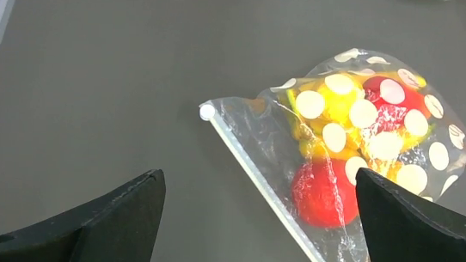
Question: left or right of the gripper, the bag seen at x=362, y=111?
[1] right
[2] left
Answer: [1] right

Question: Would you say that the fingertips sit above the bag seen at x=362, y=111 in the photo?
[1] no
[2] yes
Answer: [1] no

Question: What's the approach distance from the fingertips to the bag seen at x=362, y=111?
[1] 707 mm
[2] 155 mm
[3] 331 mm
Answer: [2] 155 mm

